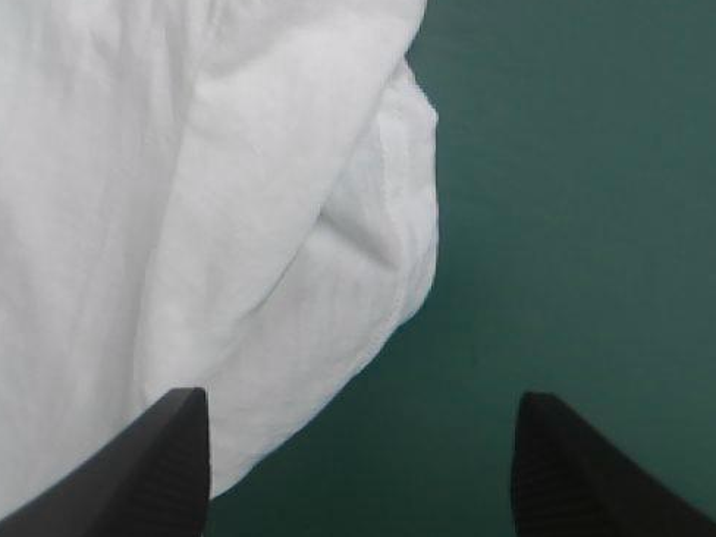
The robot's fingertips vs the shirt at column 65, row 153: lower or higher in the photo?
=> lower
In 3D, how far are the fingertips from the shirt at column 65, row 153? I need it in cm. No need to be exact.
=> 14 centimeters
